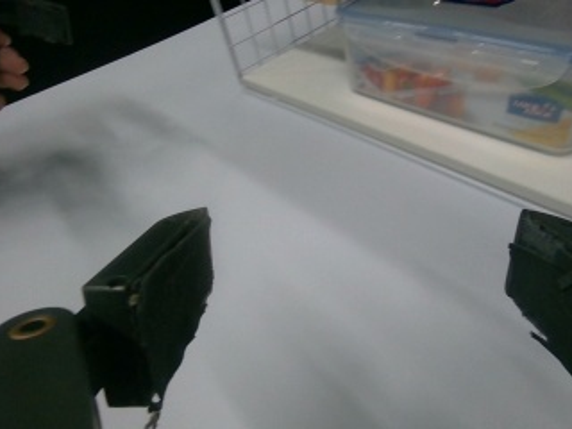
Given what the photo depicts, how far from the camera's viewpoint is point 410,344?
18.1 cm

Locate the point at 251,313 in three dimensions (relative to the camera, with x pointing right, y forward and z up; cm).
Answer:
(-1.8, 21.3, -5.4)

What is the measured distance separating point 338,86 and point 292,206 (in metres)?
0.140

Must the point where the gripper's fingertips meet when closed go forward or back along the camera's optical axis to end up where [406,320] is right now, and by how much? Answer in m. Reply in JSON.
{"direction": "forward", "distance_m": 0.078}

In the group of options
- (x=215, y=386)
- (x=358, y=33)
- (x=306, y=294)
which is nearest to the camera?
(x=215, y=386)

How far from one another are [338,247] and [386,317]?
0.178 feet

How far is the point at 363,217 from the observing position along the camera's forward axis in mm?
245

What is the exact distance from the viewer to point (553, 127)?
21.4 cm

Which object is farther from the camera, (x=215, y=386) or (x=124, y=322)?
(x=215, y=386)

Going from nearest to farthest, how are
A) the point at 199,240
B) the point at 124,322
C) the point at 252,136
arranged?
1. the point at 124,322
2. the point at 199,240
3. the point at 252,136

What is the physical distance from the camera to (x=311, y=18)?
520 millimetres

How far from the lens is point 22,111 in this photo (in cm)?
47.9

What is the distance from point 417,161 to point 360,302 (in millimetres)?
121

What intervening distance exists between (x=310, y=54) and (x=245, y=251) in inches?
9.97

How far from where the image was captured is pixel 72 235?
0.968 feet

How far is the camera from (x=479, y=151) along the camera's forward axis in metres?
0.245

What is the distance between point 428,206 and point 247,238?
4.61 inches

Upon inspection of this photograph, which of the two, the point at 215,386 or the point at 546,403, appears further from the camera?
the point at 215,386

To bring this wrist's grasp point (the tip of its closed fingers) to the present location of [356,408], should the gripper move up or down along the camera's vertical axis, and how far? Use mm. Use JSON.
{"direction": "down", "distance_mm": 78}

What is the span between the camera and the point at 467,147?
0.823 feet

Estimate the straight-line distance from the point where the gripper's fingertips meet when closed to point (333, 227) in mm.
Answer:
134

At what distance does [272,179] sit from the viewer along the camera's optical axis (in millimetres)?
293

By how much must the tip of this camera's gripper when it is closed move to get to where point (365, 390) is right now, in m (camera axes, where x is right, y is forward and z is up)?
(0.017, 0.059, -0.072)

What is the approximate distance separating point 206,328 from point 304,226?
0.281ft

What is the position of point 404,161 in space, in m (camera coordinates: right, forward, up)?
(0.087, 0.276, 0.038)

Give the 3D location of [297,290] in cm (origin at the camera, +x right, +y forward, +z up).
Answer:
(0.7, 21.7, -4.2)
